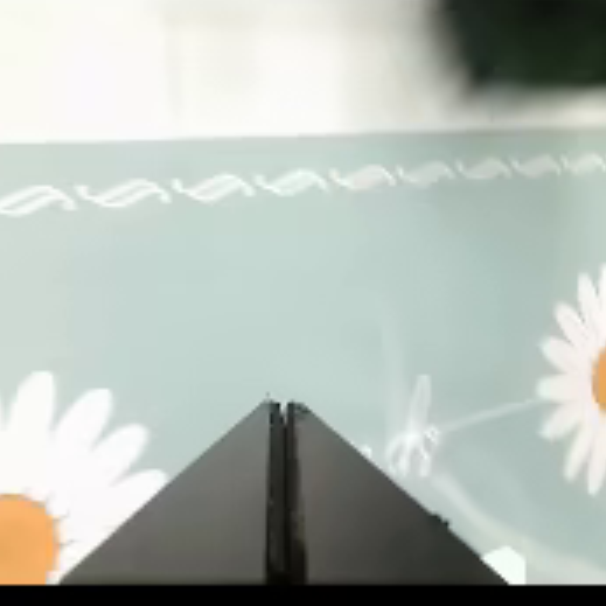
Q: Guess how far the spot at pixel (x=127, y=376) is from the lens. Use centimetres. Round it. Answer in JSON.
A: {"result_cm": 30}
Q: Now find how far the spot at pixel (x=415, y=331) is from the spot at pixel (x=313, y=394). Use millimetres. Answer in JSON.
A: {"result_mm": 58}
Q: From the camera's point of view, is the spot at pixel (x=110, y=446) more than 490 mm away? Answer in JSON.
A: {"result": false}
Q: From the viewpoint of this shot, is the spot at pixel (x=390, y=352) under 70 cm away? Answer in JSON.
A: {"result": true}
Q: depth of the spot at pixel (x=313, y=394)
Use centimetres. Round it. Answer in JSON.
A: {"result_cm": 34}
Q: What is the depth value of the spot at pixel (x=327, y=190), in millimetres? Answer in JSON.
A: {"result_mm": 342}
